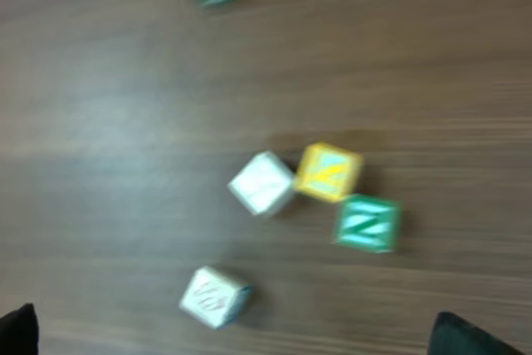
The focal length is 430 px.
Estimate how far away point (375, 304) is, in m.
0.28
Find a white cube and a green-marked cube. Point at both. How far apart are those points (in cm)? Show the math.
White cube: at (218, 292), depth ≈ 27.8 cm
Green-marked cube: at (368, 215), depth ≈ 25.6 cm
Gap across the image ≈ 10.4 cm
Depth gap = 27.8 - 25.6 = 2.2 cm
Distance = √(gap across the image² + depth gap²) = √(10.4² + 2.2²) = 10.6 cm
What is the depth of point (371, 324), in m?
0.27
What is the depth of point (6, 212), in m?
0.38
